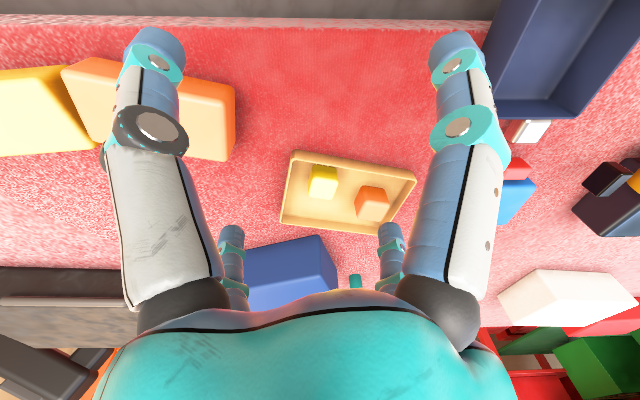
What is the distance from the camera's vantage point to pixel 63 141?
0.307 meters

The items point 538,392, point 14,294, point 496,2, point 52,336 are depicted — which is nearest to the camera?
point 496,2

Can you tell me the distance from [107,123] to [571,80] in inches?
23.13

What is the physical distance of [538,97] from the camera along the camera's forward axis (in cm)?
34.5

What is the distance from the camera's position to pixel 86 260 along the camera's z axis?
59.4cm

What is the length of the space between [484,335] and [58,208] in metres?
2.475

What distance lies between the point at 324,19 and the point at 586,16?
309 mm

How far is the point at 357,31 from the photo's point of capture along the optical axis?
288mm

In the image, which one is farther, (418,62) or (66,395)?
(66,395)

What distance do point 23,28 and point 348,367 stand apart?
47.1 centimetres

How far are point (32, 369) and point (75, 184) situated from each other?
0.852 m

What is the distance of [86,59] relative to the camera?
0.922 feet

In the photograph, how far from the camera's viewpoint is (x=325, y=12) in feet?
1.106

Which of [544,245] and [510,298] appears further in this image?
[510,298]

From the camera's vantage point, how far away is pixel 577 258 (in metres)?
0.672

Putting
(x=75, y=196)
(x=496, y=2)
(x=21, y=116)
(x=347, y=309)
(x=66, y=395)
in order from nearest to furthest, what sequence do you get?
(x=347, y=309) < (x=21, y=116) < (x=496, y=2) < (x=75, y=196) < (x=66, y=395)

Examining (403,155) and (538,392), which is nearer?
(403,155)

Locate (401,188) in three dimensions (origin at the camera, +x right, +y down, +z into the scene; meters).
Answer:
(0.154, -0.022, 0.456)

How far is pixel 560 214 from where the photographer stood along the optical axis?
536 millimetres

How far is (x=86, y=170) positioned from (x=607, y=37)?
0.749 metres

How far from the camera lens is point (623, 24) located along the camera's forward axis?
26.1 centimetres

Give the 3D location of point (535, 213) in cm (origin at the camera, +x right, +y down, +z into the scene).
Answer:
(47.3, 3.0, 53.1)

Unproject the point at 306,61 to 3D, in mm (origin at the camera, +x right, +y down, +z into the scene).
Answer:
(-17, -176, 307)
